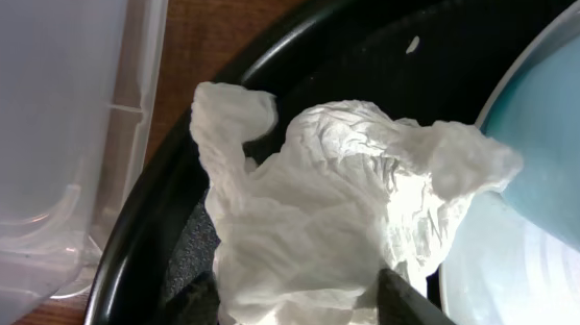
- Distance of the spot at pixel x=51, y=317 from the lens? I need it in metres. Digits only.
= 0.135
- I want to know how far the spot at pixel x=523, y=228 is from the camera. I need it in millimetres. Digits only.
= 117
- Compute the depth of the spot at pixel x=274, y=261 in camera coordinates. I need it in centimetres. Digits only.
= 8.6
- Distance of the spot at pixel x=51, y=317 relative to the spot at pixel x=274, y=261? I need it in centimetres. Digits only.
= 11.0
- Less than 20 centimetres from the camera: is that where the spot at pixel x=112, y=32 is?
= yes
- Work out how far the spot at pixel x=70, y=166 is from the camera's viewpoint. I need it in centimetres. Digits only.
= 12.9
